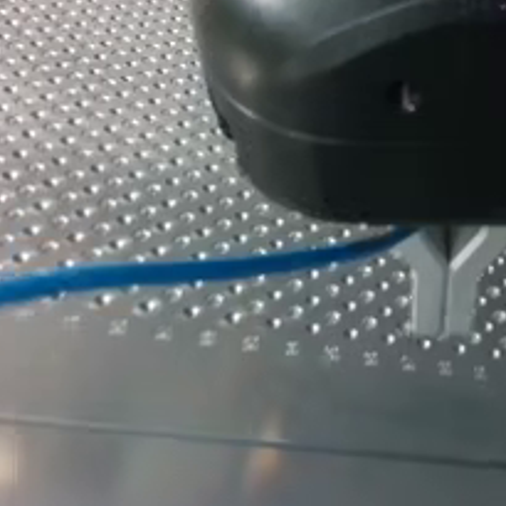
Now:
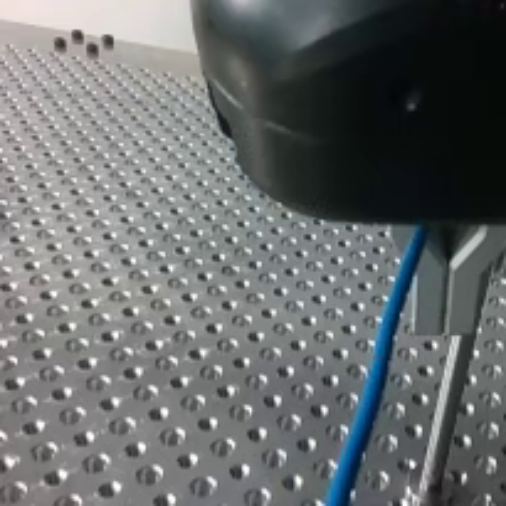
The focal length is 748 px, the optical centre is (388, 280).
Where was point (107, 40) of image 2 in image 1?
out of view
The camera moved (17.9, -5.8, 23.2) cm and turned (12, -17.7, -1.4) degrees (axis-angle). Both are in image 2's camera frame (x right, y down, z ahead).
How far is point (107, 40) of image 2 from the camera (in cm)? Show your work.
In image 1: out of view, so can't triangulate
Estimated depth ≈ 67.9 cm
